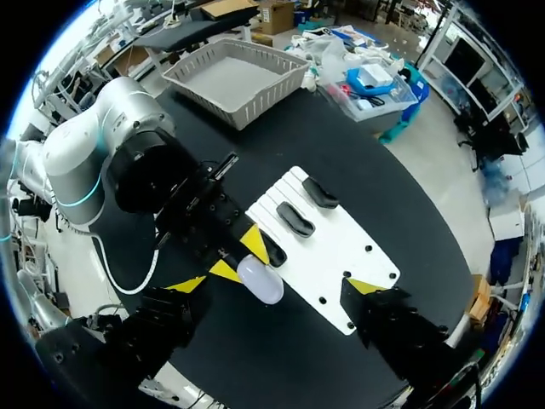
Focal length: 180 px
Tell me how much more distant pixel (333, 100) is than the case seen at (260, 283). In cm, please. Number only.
37.2
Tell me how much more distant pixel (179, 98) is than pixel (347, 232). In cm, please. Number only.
8.8
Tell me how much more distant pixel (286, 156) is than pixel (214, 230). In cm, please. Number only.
17.3
